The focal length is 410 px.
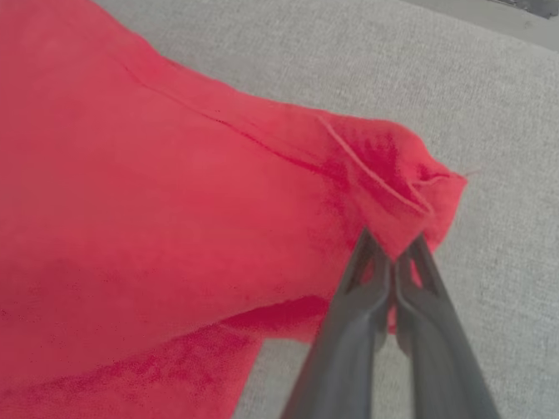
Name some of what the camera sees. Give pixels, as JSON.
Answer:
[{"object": "garment", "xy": [398, 175]}]

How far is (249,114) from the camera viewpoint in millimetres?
212

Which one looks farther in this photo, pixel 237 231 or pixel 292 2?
pixel 292 2

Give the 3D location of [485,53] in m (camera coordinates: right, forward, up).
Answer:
(0.124, 0.227, 0.096)

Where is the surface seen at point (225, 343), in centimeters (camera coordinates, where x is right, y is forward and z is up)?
(-2.2, 18.9, -5.8)

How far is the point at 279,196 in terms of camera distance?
197 millimetres

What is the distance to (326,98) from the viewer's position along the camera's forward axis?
22.0 centimetres

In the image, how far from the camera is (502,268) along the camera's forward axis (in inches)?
7.33

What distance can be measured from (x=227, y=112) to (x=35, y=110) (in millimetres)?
92

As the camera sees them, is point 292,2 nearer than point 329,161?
No

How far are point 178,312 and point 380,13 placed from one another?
0.655 feet

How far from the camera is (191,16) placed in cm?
24.3

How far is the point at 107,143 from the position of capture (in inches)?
8.49

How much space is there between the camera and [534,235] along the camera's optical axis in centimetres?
18.9

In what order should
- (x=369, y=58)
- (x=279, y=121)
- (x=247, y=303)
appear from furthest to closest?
(x=369, y=58), (x=279, y=121), (x=247, y=303)

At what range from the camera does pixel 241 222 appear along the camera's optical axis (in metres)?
0.20

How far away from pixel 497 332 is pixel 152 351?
154mm

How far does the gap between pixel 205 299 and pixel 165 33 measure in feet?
0.49
